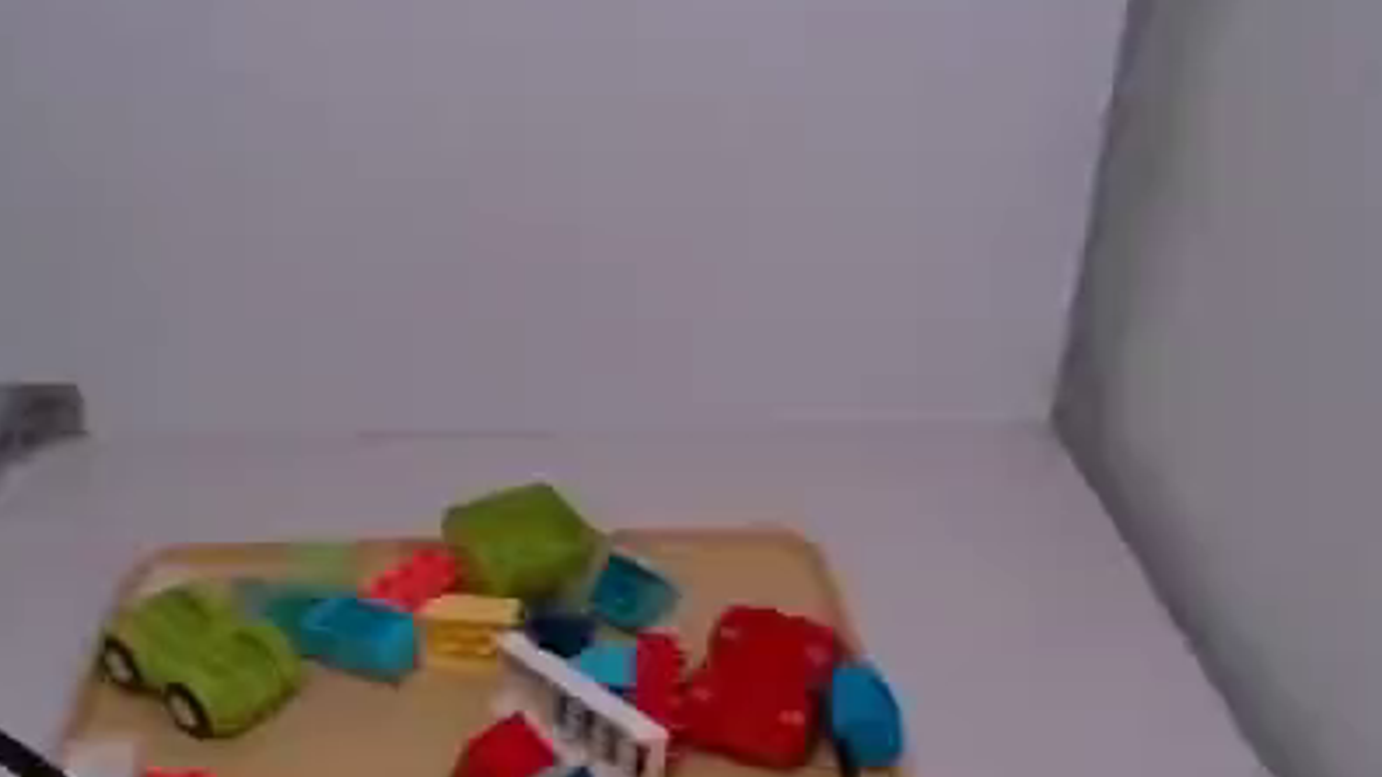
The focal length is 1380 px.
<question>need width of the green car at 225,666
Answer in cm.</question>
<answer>5.6</answer>
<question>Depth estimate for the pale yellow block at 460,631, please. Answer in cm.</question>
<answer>67.5</answer>
